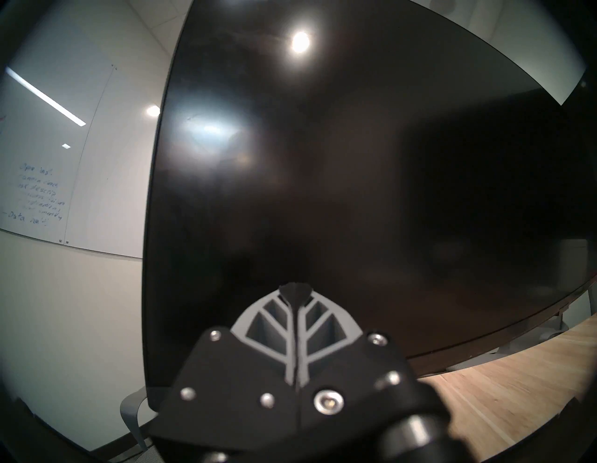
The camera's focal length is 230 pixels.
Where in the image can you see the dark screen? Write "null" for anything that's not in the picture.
[354, 160]
